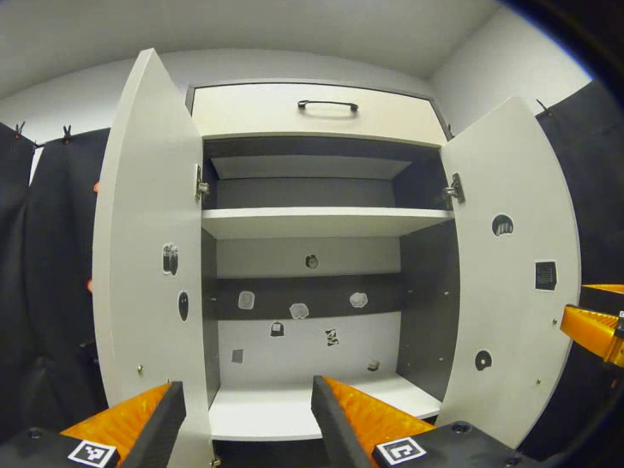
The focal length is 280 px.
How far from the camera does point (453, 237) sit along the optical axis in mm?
486

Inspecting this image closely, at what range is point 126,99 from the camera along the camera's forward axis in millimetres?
171

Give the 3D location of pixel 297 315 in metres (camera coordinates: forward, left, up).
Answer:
(0.643, 0.029, -0.226)

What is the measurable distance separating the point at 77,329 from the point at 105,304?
0.740 metres

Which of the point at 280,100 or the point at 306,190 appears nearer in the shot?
the point at 280,100

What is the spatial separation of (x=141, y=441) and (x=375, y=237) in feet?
2.167

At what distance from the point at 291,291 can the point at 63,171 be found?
87.3 centimetres

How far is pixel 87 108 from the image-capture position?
2.776ft

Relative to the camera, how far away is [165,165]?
25.7 cm

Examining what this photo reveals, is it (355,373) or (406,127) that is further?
(355,373)

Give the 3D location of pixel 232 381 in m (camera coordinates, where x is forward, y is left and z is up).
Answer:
(0.610, 0.192, -0.449)

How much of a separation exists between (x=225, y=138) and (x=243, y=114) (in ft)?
0.203

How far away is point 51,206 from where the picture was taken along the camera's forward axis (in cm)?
58.6

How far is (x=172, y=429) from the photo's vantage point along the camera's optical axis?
86 mm

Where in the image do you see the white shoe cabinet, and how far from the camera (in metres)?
[319,122], 0.457 metres

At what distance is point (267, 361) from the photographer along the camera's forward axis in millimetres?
627

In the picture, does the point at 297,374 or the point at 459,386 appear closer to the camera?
the point at 459,386

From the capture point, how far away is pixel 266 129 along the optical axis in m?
0.440
